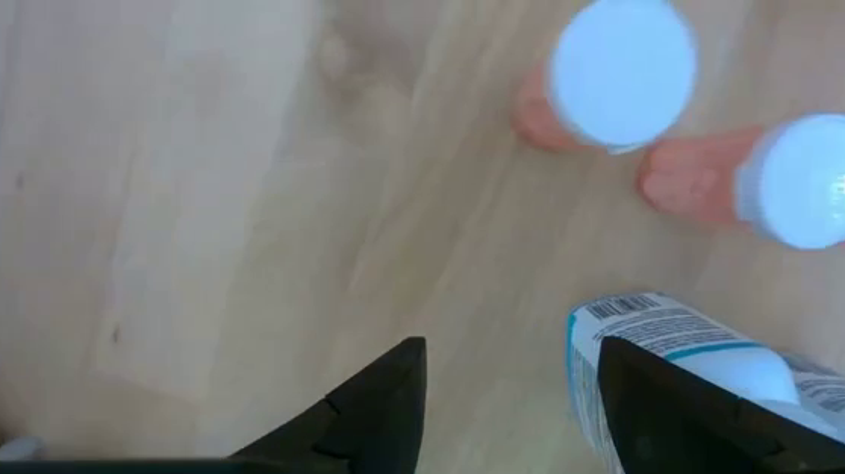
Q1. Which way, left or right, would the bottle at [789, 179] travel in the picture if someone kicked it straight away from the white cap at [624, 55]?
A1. Right.

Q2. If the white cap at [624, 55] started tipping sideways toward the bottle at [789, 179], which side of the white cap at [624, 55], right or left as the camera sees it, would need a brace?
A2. Right.

